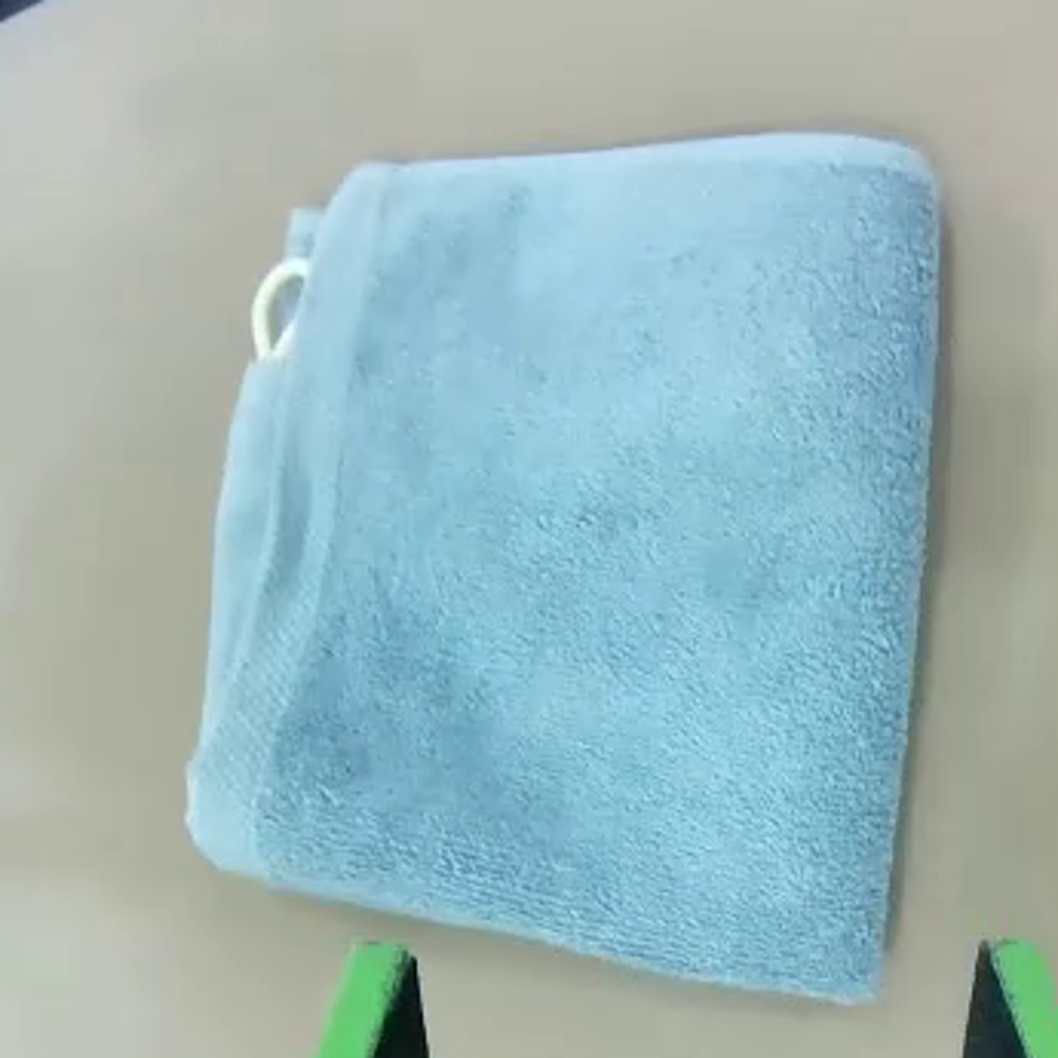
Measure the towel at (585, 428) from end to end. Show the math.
Actual span ≈ 20.2 cm
Endpoints: (529, 939), (616, 152)
Span in the image = √((616 − 529)² + (939 − 152)²) = 792 px
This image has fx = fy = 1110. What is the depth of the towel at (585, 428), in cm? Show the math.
Depth = focal length × actual span / span in the image = 1110 × 20.2 / 792 = 28.3 cm
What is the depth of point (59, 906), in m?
0.350
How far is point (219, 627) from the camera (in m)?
0.305
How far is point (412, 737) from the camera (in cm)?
29.1
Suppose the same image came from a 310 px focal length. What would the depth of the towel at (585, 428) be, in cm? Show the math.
Depth = focal length × actual span / span in the image = 310 × 20.2 / 792 = 7.9 cm
